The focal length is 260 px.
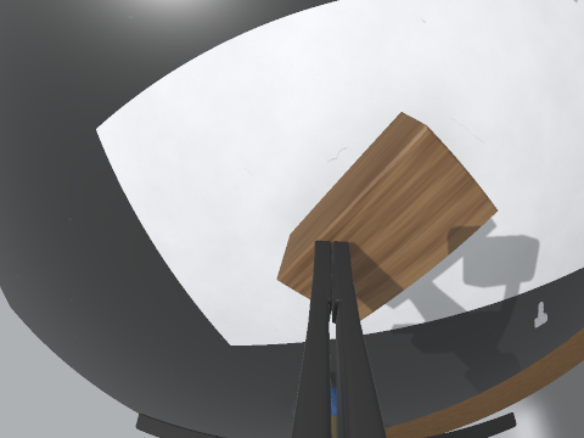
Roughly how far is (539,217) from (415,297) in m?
0.130

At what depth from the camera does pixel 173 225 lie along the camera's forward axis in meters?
0.203

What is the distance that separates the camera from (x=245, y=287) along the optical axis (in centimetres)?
22.4

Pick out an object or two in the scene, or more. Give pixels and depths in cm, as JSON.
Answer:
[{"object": "key", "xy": [540, 315], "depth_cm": 19.0}, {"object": "block", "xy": [391, 215], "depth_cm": 11.3}]

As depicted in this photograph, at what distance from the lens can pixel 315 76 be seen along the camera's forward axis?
13.2 cm

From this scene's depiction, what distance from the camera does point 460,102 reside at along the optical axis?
12.1cm

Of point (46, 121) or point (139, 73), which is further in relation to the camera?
point (46, 121)

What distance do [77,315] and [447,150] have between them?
60.8cm

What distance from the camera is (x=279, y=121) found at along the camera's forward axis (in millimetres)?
148

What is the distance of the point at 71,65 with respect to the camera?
0.143 meters

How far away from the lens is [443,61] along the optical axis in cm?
11.2

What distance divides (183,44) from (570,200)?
0.316 metres

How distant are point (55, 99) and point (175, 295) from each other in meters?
0.238

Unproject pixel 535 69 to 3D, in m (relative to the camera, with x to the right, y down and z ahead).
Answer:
(0.153, -0.098, 0.094)

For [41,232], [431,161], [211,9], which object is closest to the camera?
[431,161]

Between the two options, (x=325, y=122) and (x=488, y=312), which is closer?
(x=325, y=122)

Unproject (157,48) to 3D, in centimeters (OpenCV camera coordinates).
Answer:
(-9.3, -11.3, 13.4)

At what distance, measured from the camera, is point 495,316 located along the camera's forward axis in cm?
20.2
